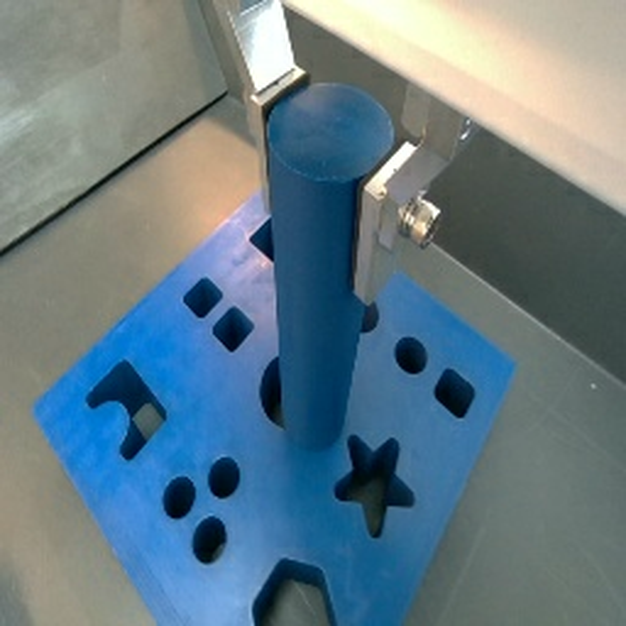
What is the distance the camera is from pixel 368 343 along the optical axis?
0.267 metres

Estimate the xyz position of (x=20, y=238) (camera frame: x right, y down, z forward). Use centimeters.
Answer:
(-28.5, -5.6, 37.8)

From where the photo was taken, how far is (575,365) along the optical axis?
1.045ft

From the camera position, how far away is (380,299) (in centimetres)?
28.5

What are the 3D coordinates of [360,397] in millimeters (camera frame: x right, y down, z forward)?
(36, 41, 249)

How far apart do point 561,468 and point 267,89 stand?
0.291m

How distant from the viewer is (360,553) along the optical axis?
0.207m

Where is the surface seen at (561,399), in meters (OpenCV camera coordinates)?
(0.205, 0.053, 0.304)

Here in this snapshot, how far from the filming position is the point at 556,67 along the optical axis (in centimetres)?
6.4

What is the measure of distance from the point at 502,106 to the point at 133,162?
445 millimetres

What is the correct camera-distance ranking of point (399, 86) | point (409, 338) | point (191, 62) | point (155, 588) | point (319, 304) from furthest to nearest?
point (191, 62)
point (399, 86)
point (409, 338)
point (155, 588)
point (319, 304)

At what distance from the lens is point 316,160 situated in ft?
0.364

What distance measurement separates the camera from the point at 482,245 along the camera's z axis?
13.65 inches

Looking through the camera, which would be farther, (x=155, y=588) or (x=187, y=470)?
(x=187, y=470)

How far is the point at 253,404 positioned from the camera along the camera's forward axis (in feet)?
0.808

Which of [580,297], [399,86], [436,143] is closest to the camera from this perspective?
[436,143]

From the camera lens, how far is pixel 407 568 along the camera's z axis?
203mm

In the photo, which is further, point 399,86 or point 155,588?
point 399,86

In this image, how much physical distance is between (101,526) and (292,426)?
0.115 metres

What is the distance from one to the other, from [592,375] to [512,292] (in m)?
0.080

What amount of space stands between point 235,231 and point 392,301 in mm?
134

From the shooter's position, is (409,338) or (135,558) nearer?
(135,558)

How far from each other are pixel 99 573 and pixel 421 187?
26.7 centimetres
